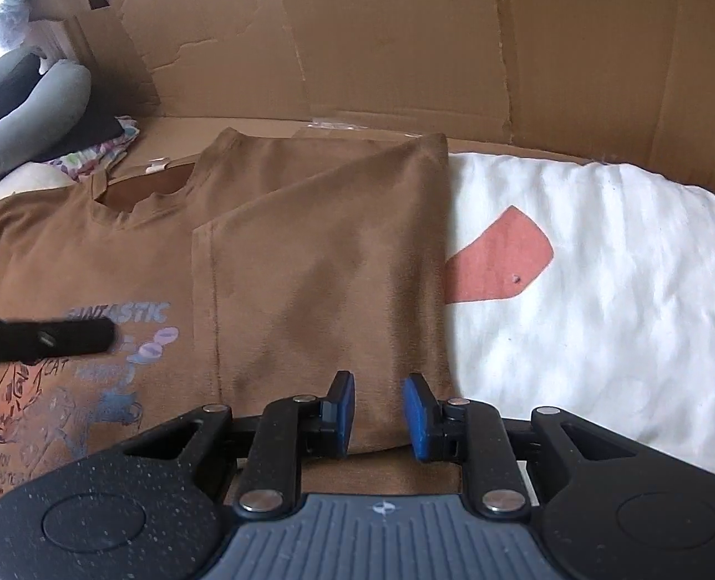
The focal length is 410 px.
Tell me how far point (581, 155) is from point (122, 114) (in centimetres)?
70.6

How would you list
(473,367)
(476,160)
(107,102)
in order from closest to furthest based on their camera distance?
(473,367) → (476,160) → (107,102)

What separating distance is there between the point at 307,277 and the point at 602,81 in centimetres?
25.0

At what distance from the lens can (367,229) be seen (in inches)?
10.31

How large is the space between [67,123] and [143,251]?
1.139ft

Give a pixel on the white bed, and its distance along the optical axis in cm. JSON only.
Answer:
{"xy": [640, 296], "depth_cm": 19.6}

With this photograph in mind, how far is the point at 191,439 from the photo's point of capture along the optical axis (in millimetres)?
73

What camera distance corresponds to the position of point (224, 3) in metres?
0.35

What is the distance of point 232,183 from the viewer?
1.112 feet

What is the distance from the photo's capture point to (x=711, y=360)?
16.1 centimetres

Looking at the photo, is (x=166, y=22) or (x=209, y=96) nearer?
(x=166, y=22)

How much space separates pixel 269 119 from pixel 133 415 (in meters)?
0.38

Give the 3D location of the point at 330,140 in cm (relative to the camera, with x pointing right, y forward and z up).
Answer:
(-2.5, 34.8, 13.2)

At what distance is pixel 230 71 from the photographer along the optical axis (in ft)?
1.42

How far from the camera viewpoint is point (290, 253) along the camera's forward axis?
0.27 meters

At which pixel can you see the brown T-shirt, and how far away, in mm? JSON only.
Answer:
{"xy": [308, 268], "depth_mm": 255}

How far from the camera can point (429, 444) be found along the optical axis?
89 millimetres

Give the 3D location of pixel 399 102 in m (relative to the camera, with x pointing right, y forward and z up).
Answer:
(0.037, 0.358, 0.175)

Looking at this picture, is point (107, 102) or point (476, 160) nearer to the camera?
point (476, 160)
